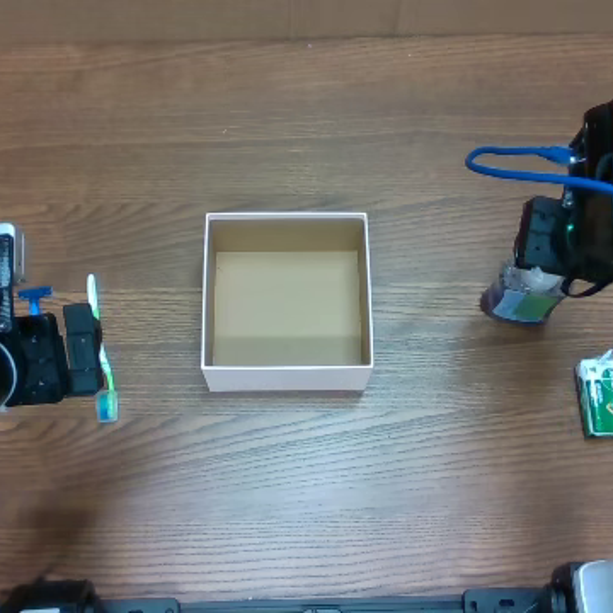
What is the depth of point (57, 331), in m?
0.553
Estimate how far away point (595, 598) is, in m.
0.648
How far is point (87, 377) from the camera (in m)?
0.572
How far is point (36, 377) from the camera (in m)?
0.554
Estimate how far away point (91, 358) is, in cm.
56.9
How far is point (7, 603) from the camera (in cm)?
67.4
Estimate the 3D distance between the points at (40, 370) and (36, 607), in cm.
24.3
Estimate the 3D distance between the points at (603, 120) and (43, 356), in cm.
47.9
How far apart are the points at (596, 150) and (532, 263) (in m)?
0.125
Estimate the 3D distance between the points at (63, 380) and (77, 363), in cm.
2.0
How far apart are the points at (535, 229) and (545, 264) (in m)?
0.035
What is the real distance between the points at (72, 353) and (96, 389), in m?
0.031
